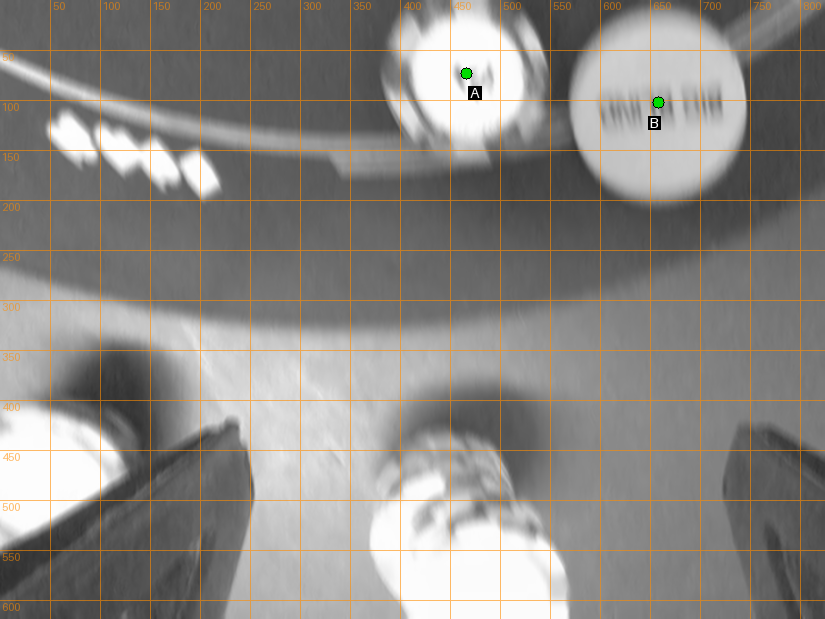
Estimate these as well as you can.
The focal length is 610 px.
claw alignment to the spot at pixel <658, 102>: 1.8 inches to the right and 1.4 inches up
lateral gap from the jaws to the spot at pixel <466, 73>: 0.2 inches to the left
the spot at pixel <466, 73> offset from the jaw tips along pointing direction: 3.3 inches
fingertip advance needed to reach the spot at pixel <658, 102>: 3.7 inches
